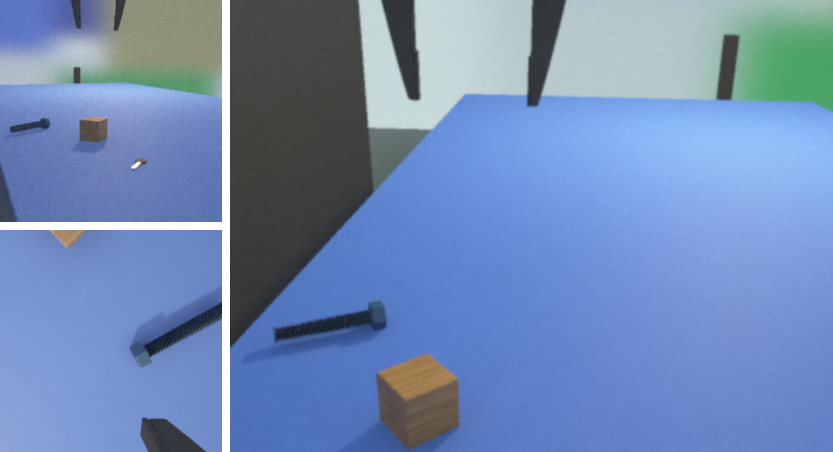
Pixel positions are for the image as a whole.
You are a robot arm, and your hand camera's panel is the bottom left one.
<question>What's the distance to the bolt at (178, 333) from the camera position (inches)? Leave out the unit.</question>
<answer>13.7</answer>
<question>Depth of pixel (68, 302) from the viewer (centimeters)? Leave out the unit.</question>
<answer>33.1</answer>
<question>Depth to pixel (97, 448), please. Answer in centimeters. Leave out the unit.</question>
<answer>39.9</answer>
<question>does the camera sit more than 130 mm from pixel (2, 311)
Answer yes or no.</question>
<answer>yes</answer>
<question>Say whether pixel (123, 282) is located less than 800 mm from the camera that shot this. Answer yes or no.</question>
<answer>yes</answer>
